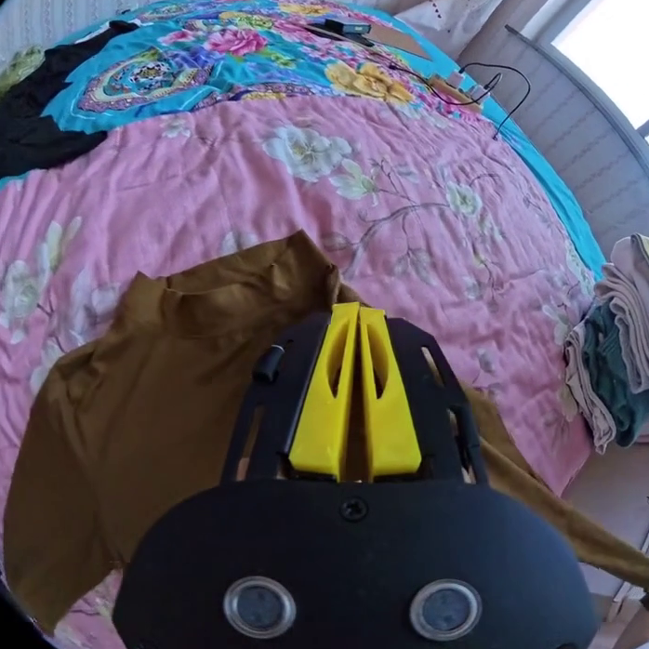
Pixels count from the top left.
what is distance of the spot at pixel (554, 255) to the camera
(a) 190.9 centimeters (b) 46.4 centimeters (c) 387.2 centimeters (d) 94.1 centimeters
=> (b)
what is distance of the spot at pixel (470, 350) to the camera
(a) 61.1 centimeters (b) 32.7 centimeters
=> (b)
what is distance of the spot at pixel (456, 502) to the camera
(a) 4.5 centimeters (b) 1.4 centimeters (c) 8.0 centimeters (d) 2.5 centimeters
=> (a)
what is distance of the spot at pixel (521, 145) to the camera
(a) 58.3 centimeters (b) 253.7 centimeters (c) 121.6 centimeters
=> (a)
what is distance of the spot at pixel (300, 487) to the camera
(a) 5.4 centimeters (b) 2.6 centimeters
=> (a)
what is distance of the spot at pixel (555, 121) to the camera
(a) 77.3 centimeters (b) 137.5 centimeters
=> (a)
